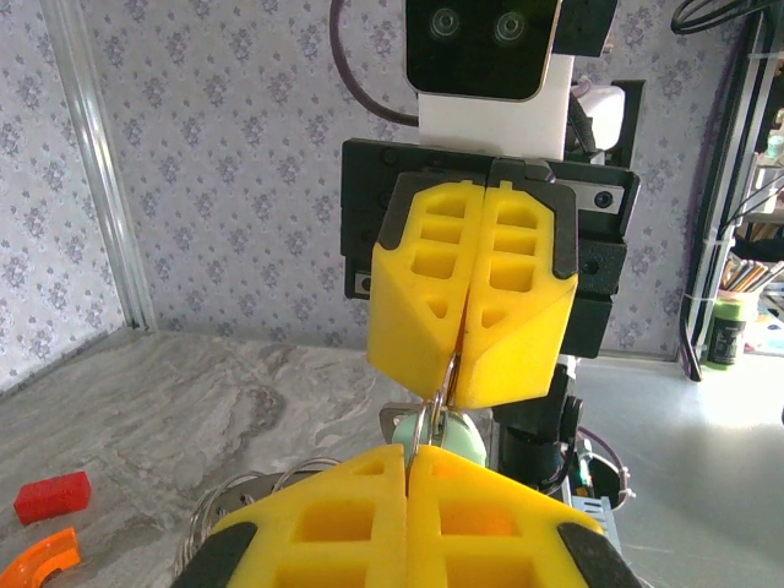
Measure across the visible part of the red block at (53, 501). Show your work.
Real size: about 3.9 cm
Endpoints: (47, 479), (57, 515)
Size in pixels = sqrt((57 - 47)^2 + (515 - 479)^2) = 37 px
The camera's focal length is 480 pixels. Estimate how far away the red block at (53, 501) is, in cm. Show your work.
Depth = focal length * real size / size in pixels = 480 * 3.9 / 37 = 50.6 cm
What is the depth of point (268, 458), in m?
0.586
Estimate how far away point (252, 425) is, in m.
0.645
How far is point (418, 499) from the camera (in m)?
0.070
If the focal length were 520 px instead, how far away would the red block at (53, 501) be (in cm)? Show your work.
Depth = focal length * real size / size in pixels = 520 * 3.9 / 37 = 54.8 cm
